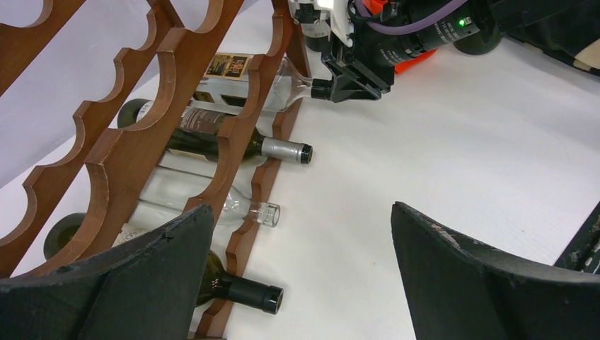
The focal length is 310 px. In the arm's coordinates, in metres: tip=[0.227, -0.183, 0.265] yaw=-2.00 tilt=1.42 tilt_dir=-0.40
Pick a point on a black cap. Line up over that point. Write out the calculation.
Black cap: pixel (274, 294)
Going straight down, the gripper lands at: (344, 293)
Offset right in the picture ≈ -0.076 m
Offset up in the picture ≈ -0.004 m
Picture right, in the arm's axes = (cos(yaw), sin(yaw)) = (cos(-2.00), sin(-2.00)) = (-0.416, -0.909)
Picture up, in the arm's axes = (-sin(yaw), cos(yaw)) = (0.909, -0.416)
Move = offset right * picture right + offset up * picture up = -0.076 * (-0.416, -0.909) + (-0.004) * (0.909, -0.416) = (0.028, 0.071) m
New position = tip + move = (0.227, -0.183) + (0.028, 0.071) = (0.255, -0.112) m
Length of the move = sqrt(0.028^2 + 0.071^2) = 0.076 m
Lined up already (within 0.02 m)? 0.076 >= 0.02, so no
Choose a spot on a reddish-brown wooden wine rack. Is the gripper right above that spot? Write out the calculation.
Reddish-brown wooden wine rack: pixel (119, 152)
Going straight down, the gripper lands at: (344, 293)
Offset right in the picture ≈ -0.118 m
Offset up in the picture ≈ 0.048 m
Picture right, in the arm's axes = (cos(yaw), sin(yaw)) = (cos(-2.00), sin(-2.00)) = (-0.416, -0.909)
Picture up, in the arm's axes = (-sin(yaw), cos(yaw)) = (0.909, -0.416)
Move = offset right * picture right + offset up * picture up = -0.118 * (-0.416, -0.909) + 0.048 * (0.909, -0.416) = (0.093, 0.087) m
New position = tip + move = (0.227, -0.183) + (0.093, 0.087) = (0.320, -0.096) m
Length of the move = sqrt(0.093^2 + 0.087^2) = 0.127 m
Lined up (within 0.02 m)? 0.127 >= 0.02, so no
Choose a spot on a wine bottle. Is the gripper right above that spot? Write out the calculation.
Wine bottle: pixel (192, 141)
Going straight down, the gripper lands at: (344, 293)
Offset right in the picture ≈ -0.193 m
Offset up in the picture ≈ 0.196 m
Picture right, in the arm's axes = (cos(yaw), sin(yaw)) = (cos(-2.00), sin(-2.00)) = (-0.416, -0.909)
Picture up, in the arm's axes = (-sin(yaw), cos(yaw)) = (0.909, -0.416)
Move = offset right * picture right + offset up * picture up = -0.193 * (-0.416, -0.909) + 0.196 * (0.909, -0.416) = (0.258, 0.094) m
New position = tip + move = (0.227, -0.183) + (0.258, 0.094) = (0.485, -0.089) m
Length of the move = sqrt(0.258^2 + 0.094^2) = 0.275 m
Lined up (within 0.02 m)? 0.275 >= 0.02, so no
